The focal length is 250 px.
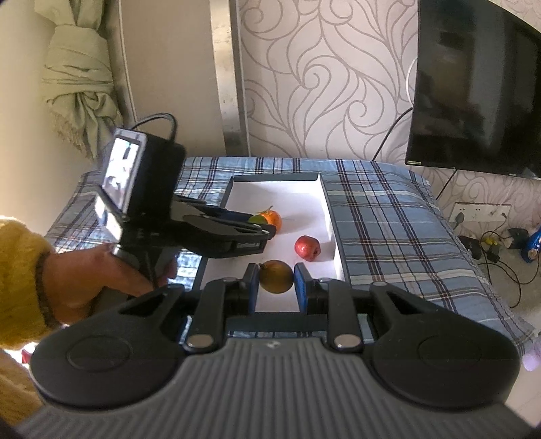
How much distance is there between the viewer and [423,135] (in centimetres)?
56.1

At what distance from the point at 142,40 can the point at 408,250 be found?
79.8cm

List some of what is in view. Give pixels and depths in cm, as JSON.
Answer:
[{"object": "dull brownish-yellow round fruit", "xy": [276, 276], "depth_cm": 13.3}]

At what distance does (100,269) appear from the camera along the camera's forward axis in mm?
152

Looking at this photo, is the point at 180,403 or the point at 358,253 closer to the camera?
the point at 180,403

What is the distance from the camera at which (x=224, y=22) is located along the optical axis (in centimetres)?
47.5

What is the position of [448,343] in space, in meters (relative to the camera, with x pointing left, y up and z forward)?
(-0.045, -0.035, 0.046)

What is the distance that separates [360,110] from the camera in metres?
0.632

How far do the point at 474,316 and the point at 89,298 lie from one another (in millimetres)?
411

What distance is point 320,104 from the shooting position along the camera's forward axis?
0.638 metres

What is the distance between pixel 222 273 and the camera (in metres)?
0.323

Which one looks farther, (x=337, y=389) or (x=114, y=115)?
(x=114, y=115)

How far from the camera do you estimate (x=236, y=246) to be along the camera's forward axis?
20.1 centimetres

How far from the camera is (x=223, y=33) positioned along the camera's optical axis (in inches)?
19.37

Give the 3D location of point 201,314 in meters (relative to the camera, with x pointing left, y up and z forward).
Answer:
(0.022, -0.032, 0.068)

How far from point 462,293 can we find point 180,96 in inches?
29.59

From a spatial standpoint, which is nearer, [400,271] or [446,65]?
[400,271]

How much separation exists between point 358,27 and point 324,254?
569 mm
